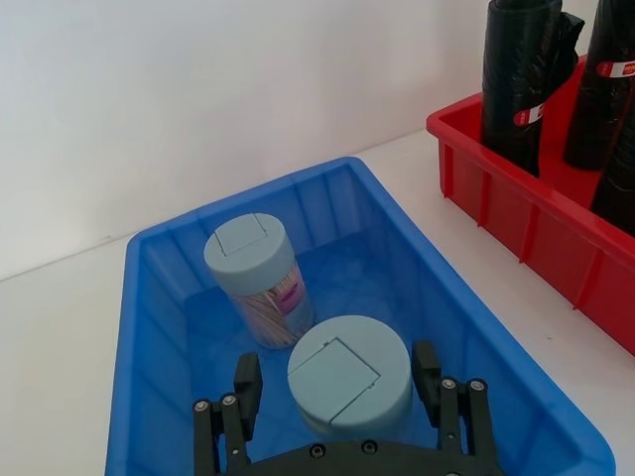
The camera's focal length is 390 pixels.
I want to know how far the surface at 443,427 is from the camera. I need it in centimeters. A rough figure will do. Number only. 13
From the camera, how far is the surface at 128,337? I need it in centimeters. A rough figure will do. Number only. 19
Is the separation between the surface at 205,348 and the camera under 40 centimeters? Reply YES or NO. YES.
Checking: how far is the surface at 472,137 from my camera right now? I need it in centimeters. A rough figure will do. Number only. 32
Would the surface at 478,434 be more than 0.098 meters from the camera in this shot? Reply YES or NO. YES.
